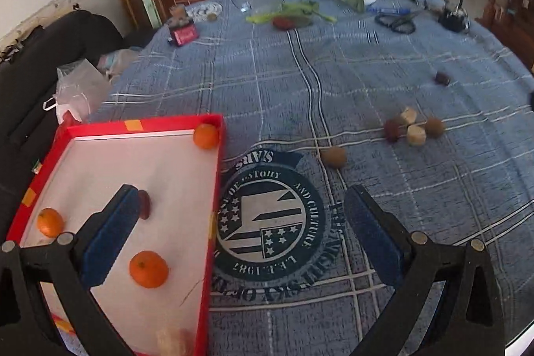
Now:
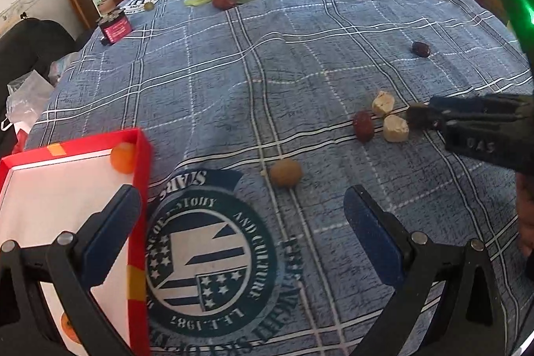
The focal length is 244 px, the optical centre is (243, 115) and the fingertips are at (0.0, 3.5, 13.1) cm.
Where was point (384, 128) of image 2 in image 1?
[407, 135]
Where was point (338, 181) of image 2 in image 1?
[372, 167]
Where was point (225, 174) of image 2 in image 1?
[289, 155]
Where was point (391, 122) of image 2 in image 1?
[412, 130]
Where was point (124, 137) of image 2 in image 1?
[207, 120]
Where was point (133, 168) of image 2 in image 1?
[216, 144]
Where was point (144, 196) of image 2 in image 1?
[219, 168]
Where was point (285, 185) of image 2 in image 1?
[333, 166]
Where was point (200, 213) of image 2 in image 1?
[268, 182]
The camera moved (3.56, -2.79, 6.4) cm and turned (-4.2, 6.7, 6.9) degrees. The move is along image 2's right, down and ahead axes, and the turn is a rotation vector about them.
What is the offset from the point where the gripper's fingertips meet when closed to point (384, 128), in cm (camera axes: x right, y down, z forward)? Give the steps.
Match in image 1: (407, 135)
Lens distortion: too large to triangulate
Depth ≈ 17.8 cm
Right of the camera ≈ 11.8 cm
Down from the camera ≈ 1.1 cm
Offset = (right, down, depth) - fingertips = (11.8, 1.1, 17.8) - (0.0, 3.5, 13.1) = (11.8, -2.4, 4.7) cm
Is that point where the fingertips would close? no
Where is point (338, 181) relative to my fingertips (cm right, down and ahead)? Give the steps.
Match in image 1: (372, 167)
Lens distortion: significant, but it mostly cancels in the depth
Without the rotation = (372, 167) rotated by (4.2, -6.7, -6.9) degrees = (340, 133)
Shift in y = 133 - 181 = -48 px
Pixels from centre = 133 - 115 = 18 px
Depth = (focal length * move down - pixels from centre * move ahead) / shift = (244 * (-2.79) - 18 * 6.4) / (-48) = (-680.76 - 115.2) / (-48) = -795.96 / (-48) = 16.6 cm
Right of the camera ≈ 7.1 cm
Down from the camera ≈ 4.9 cm
Offset = (right, down, depth) - fingertips = (7.1, 4.9, 16.6) - (0.0, 3.5, 13.1) = (7.1, 1.4, 3.5) cm
Is that point where the fingertips would close? no
